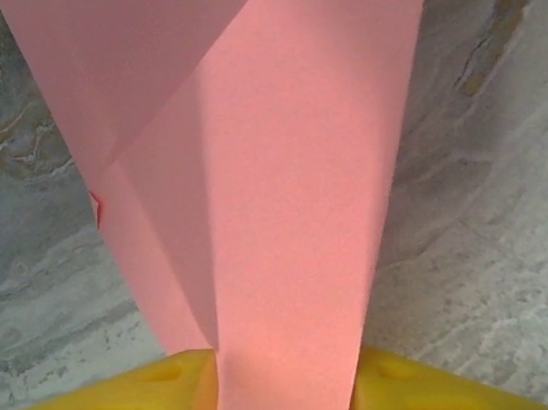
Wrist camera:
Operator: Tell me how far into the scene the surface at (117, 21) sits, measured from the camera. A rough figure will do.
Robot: 0.11 meters
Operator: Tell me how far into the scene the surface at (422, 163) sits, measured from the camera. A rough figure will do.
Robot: 0.10 meters
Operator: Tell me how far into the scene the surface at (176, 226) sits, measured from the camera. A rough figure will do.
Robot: 0.10 meters
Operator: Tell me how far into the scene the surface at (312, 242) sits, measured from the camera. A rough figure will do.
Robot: 0.08 meters
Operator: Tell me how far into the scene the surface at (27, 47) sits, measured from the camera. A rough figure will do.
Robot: 0.12 meters
